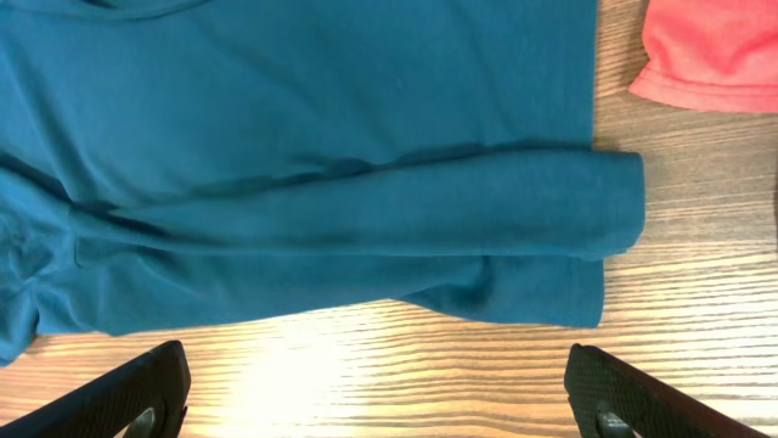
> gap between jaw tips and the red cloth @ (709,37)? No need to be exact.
Roughly 27cm
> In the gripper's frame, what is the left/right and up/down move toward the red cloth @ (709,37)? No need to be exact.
Right: 19cm, then up: 7cm
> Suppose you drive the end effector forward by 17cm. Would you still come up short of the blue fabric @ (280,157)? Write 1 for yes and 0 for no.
1
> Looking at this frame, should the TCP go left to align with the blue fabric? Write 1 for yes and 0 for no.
1
